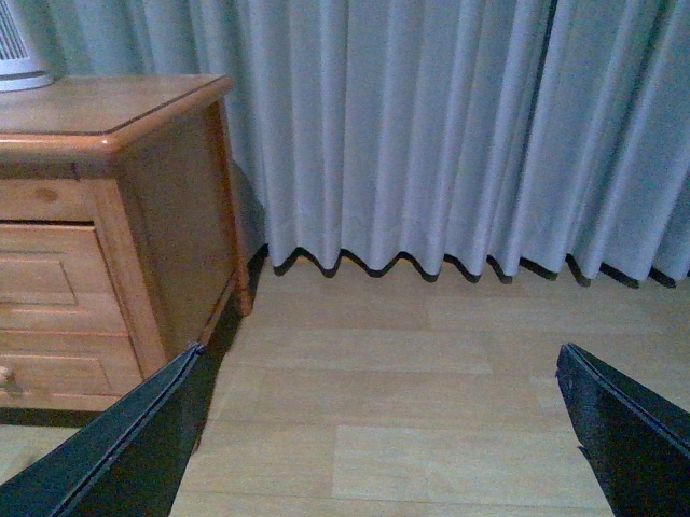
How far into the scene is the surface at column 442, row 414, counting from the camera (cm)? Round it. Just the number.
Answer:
75
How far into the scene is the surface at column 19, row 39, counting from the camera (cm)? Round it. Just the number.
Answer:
64
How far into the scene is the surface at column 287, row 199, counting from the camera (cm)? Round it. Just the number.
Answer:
102
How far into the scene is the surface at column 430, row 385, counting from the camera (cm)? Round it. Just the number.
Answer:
80
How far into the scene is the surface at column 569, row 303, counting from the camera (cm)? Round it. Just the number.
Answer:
103
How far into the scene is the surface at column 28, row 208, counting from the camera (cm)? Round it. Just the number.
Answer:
44
